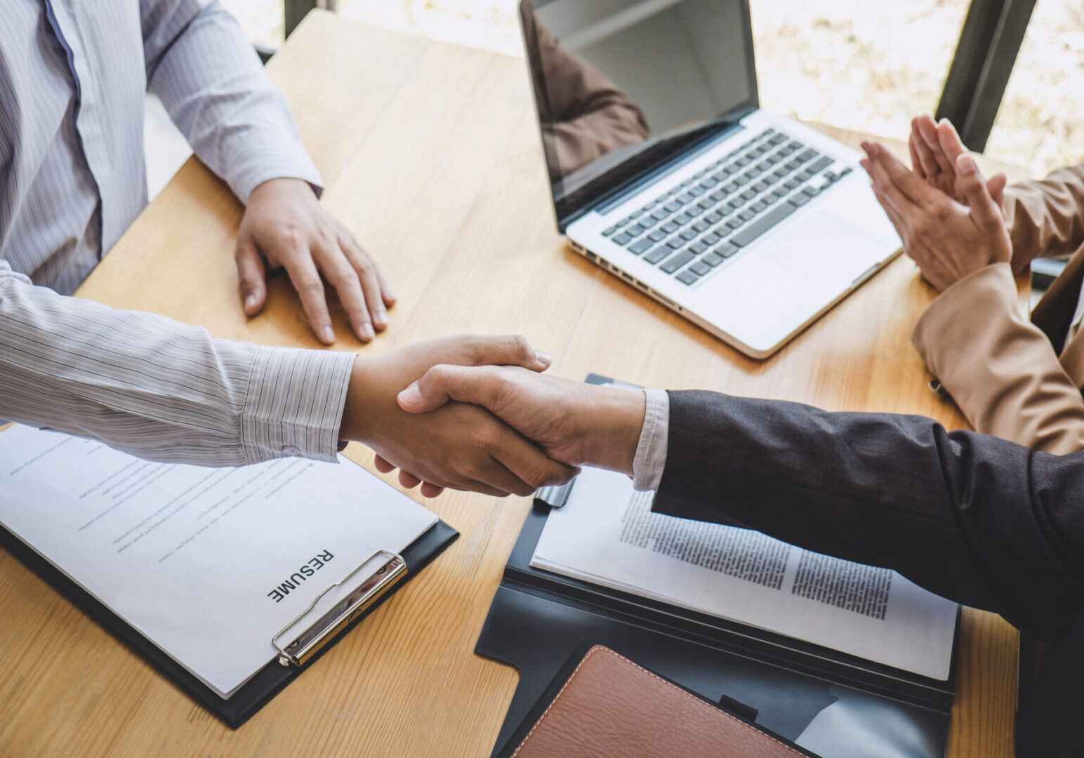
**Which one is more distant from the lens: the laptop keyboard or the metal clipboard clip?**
The laptop keyboard

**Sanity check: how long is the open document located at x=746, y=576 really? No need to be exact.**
11 inches

